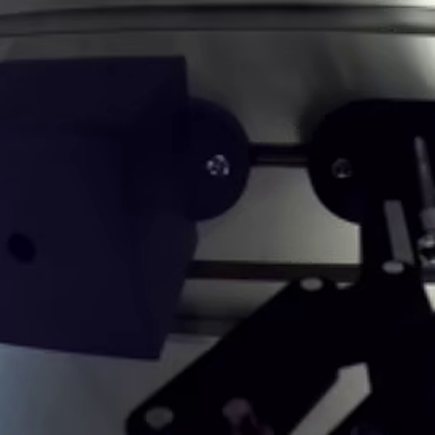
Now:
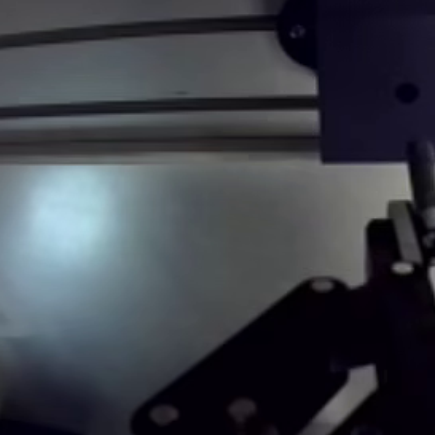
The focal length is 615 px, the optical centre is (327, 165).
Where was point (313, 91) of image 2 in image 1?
hidden
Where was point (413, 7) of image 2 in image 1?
[24, 119]
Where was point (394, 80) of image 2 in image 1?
[6, 229]
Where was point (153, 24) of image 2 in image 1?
out of view
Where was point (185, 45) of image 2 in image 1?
out of view
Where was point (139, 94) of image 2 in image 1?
out of view
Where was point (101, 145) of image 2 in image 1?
out of view
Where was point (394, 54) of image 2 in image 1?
out of view
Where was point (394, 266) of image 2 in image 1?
on the gripper
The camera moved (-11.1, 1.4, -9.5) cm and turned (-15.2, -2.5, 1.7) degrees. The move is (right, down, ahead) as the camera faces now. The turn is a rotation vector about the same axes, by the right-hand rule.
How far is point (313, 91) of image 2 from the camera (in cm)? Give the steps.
Match in image 1: hidden, so can't triangulate
Estimated depth: about 33.8 cm
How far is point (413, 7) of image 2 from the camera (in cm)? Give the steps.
Match in image 1: (24, 119)
Lens distortion: too large to triangulate
Estimated depth: about 24.1 cm
